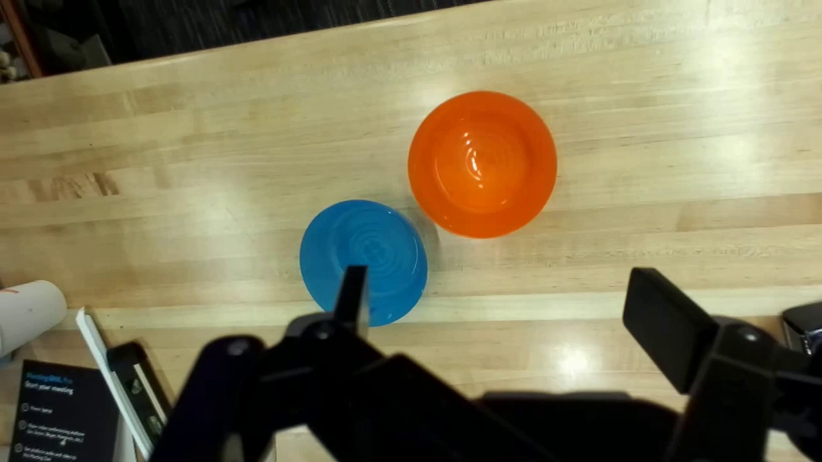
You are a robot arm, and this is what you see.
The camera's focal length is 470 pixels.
The orange bowl at pixel (482, 164) has a width of 127 mm.
The camera sees the blue bowl at pixel (385, 246) at a depth of 459 mm.
Straight-line distance, the blue bowl at pixel (385, 246) to the orange bowl at pixel (482, 164): 122 mm.
